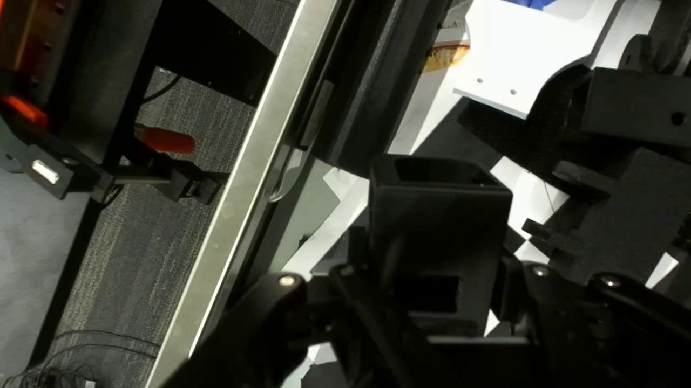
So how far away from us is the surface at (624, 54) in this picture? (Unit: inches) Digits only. 8.1
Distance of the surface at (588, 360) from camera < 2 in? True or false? False.
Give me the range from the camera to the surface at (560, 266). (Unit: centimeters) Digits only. 20.6
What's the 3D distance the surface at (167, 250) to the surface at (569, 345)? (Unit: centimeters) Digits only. 116.0
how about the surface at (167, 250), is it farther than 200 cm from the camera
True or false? False.
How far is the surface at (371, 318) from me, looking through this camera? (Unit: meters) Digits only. 0.094
